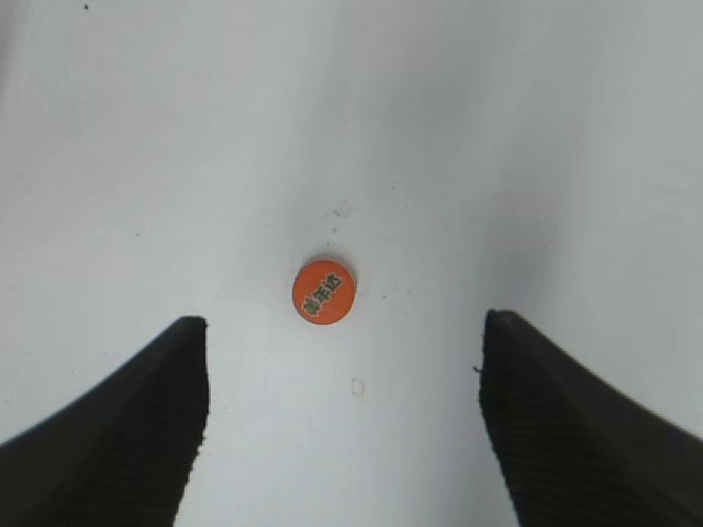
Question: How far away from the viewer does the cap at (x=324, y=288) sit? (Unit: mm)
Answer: 239 millimetres

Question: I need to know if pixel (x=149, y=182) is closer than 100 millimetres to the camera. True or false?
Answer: False

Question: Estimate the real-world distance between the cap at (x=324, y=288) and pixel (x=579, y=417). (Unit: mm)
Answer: 167 millimetres

